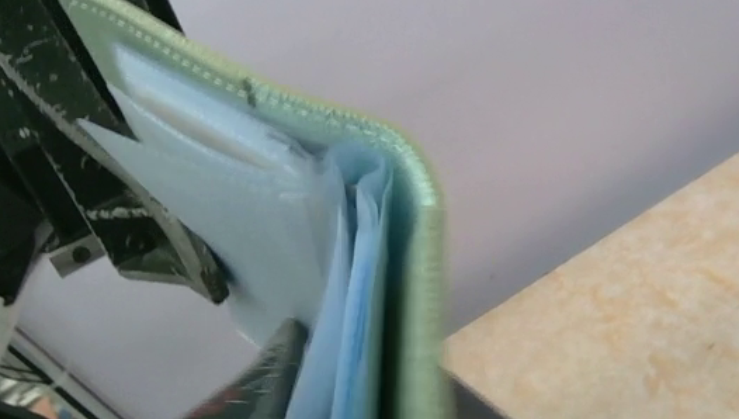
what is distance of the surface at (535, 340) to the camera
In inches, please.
26.7 inches
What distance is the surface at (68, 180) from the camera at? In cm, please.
20.0 centimetres
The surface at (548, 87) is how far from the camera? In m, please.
0.714 metres
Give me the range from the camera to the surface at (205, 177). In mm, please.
129 millimetres
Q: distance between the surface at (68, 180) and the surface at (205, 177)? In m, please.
0.097 metres
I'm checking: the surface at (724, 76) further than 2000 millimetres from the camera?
No
